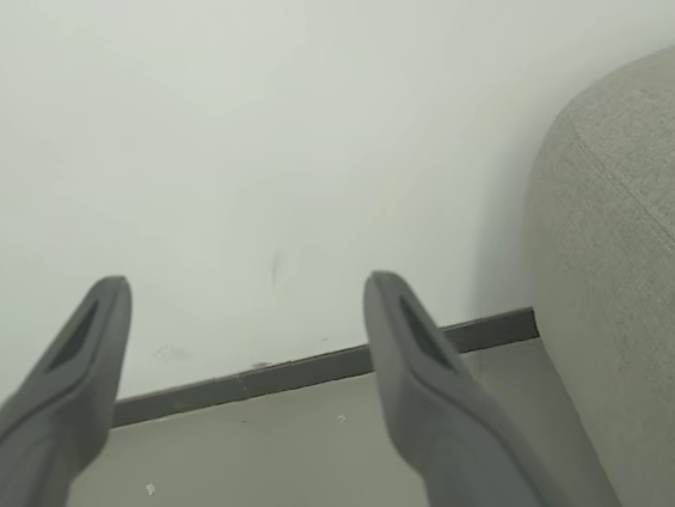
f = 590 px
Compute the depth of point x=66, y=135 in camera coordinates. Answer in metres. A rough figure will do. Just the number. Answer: 0.53
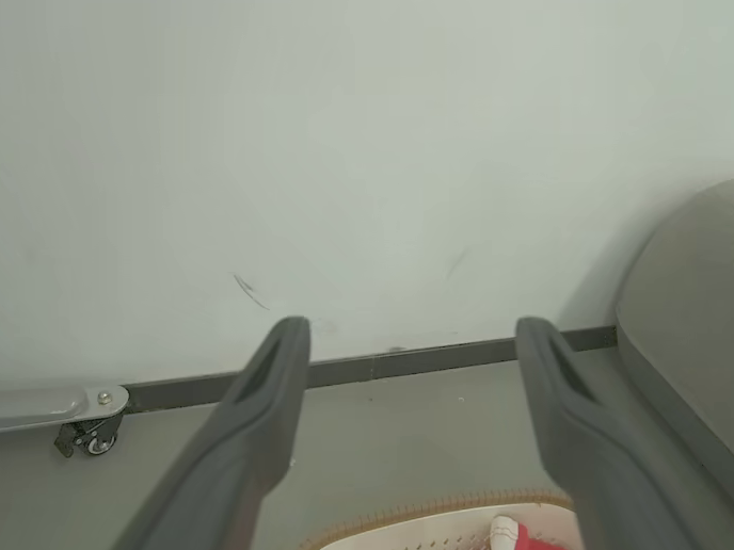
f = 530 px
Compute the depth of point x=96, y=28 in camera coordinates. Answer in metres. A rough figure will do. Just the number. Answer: 0.44
